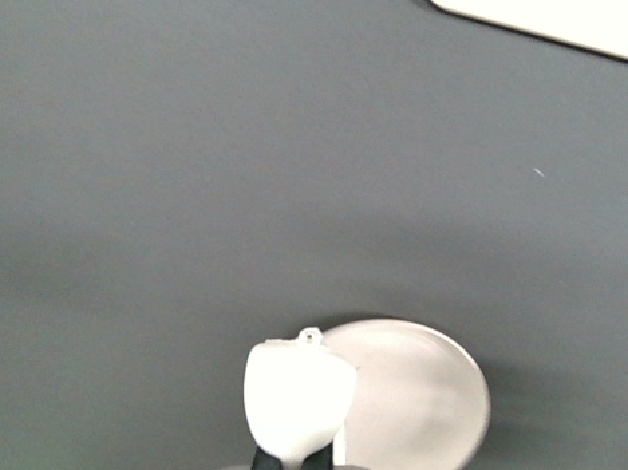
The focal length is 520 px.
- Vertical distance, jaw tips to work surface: 11 inches
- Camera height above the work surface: 16 inches
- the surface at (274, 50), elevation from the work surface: 0 inches
